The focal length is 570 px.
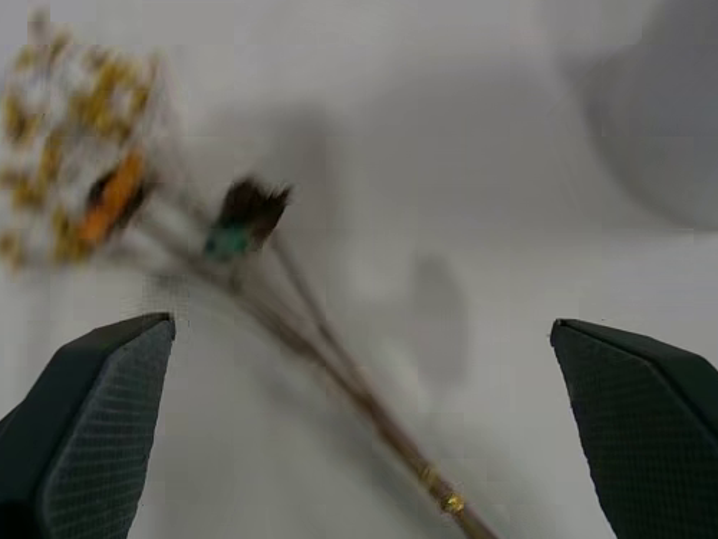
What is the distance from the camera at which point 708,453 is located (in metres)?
0.066

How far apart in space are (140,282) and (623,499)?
0.156 meters

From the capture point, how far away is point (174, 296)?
0.604ft

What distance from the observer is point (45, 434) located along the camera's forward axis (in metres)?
0.061

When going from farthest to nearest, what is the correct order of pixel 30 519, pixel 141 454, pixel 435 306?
pixel 435 306 → pixel 141 454 → pixel 30 519

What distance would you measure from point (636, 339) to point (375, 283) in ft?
0.351

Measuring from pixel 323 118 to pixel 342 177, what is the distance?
0.087ft

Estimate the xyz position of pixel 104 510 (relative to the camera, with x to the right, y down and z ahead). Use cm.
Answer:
(-3.3, 3.1, 6.9)

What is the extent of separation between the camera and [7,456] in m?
0.058

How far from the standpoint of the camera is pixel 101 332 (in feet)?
0.274

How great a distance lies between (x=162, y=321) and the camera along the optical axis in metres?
0.097

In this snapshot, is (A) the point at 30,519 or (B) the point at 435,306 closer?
(A) the point at 30,519

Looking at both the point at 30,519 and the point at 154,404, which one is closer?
the point at 30,519

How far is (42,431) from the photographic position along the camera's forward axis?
0.061 metres

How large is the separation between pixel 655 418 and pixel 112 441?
0.071 m

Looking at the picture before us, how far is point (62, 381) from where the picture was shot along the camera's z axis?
0.068 m

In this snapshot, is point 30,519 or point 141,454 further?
point 141,454

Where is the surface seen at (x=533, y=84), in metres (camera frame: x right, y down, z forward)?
(0.064, -0.068, 0.214)

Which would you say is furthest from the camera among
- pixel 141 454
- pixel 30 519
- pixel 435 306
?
pixel 435 306

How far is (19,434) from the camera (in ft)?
0.199

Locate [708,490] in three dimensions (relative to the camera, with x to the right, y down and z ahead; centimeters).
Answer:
(4.0, 2.5, 6.5)
